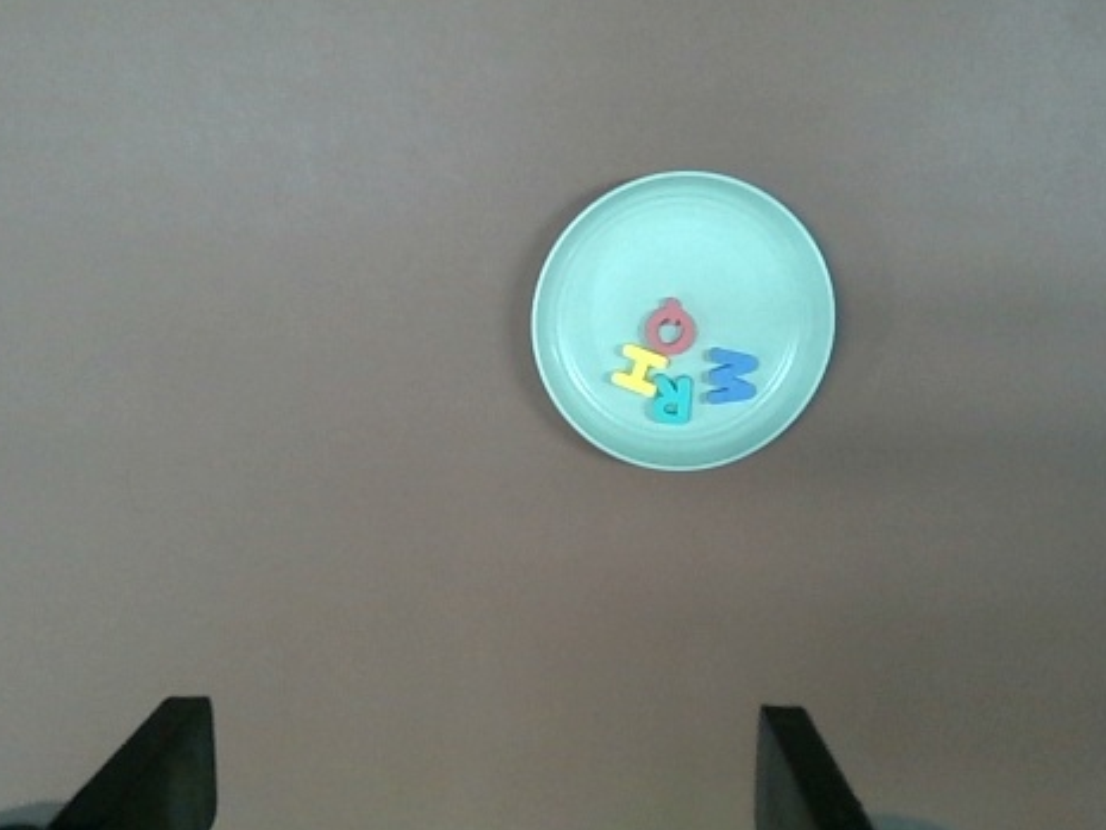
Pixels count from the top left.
Query: need width of the pale mint green plate
Report lengths in cm.
Result: 20.0 centimeters.
Query: Could you estimate how far the pale mint green plate is from the camera (cm)?
Result: 61.8 centimeters.
